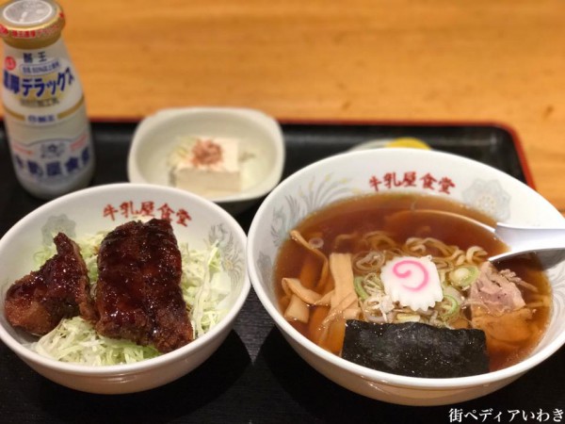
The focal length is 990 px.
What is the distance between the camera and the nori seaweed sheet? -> 50.0 cm
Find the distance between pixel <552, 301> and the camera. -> 53.5 cm
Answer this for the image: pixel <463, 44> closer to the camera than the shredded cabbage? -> no
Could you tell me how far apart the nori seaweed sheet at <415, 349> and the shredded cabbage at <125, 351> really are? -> 14.9 cm
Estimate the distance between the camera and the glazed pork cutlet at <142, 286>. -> 51.2 cm
